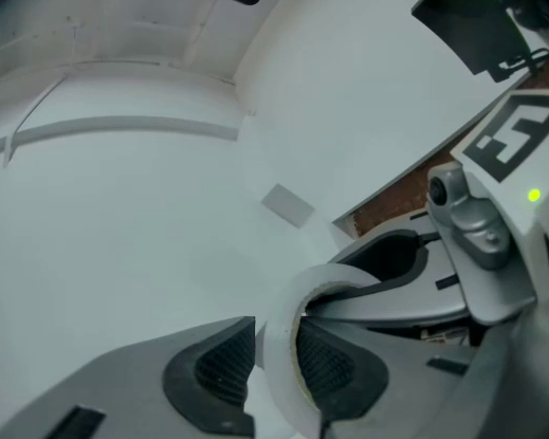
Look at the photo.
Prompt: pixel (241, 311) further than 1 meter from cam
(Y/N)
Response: N

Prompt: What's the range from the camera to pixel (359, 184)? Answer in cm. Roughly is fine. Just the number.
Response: 65

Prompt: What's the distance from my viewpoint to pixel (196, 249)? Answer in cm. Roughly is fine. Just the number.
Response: 52

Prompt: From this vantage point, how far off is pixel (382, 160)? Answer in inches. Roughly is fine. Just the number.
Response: 22

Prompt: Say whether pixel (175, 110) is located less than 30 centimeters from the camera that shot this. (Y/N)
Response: N

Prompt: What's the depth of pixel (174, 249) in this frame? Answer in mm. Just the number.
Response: 476

